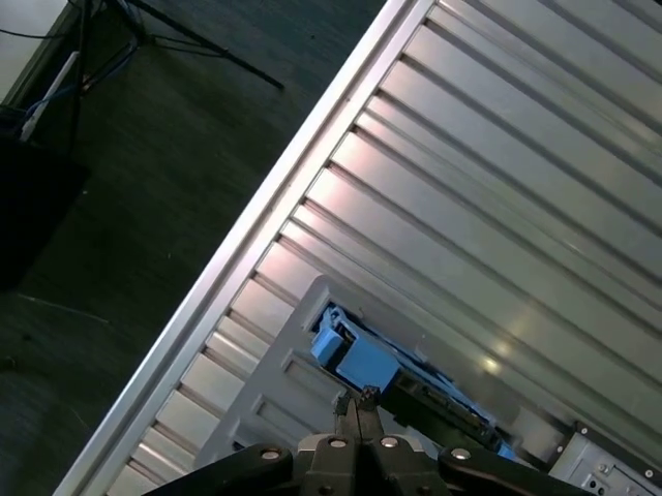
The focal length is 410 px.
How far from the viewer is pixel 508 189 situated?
1.212ft

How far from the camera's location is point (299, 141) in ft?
1.20

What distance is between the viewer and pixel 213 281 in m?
0.36

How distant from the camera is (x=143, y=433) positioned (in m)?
0.36

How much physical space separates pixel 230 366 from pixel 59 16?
116.4cm

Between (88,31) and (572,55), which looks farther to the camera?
(88,31)

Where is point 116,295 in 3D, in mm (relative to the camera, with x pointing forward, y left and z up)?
(1172, 619, -122)

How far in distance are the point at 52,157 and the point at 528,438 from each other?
3.831 feet

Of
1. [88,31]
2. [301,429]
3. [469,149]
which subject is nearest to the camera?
[301,429]

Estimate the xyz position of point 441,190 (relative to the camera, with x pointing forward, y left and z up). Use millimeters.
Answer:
(369, -99, 56)

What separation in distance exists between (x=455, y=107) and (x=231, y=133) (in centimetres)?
93.9

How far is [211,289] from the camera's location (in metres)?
0.37

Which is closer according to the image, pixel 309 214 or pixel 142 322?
pixel 309 214

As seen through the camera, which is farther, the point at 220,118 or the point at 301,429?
the point at 220,118

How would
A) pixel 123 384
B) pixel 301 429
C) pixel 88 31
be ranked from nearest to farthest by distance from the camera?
pixel 301 429 < pixel 88 31 < pixel 123 384

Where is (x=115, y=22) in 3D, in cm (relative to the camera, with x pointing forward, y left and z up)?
(116.5, 62.2, 66.5)

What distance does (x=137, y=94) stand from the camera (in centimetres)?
119.3

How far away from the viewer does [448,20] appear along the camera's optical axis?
371mm

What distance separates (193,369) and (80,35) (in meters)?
0.94

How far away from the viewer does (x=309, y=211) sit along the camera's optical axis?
1.209 feet

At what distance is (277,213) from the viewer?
366mm

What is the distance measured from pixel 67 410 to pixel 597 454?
4.313 feet

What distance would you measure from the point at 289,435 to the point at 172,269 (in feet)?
3.07
